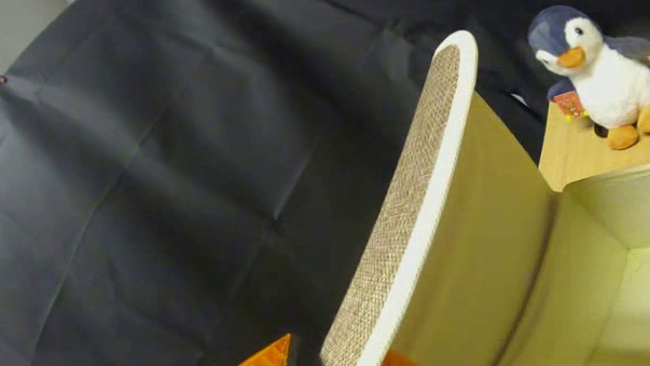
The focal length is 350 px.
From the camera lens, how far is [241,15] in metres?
0.888

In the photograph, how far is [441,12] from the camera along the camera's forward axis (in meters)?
0.739

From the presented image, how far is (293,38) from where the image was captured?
2.930ft

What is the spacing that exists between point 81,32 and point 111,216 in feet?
2.217

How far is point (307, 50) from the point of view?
893mm

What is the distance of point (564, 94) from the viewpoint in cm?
41.9

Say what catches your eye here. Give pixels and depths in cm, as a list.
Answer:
- penguin toy (604, 75): 32.6 cm
- black cloth wall (140, 199): 73.1 cm

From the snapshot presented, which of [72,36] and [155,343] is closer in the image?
[155,343]

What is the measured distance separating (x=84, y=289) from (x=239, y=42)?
81.6 cm

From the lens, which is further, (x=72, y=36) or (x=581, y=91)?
(x=72, y=36)

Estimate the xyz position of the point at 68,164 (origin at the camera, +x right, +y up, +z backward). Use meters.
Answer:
(-0.637, 0.056, -0.713)

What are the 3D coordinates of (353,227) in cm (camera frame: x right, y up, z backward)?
(6.5, -11.7, -80.8)

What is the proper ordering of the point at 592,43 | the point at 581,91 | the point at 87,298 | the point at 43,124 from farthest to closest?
the point at 43,124
the point at 87,298
the point at 581,91
the point at 592,43

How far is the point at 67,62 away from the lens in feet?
2.541

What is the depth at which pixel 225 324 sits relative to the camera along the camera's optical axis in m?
0.696

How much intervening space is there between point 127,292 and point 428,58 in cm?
98.7

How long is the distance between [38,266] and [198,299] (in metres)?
0.439

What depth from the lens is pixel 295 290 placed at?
2.449ft
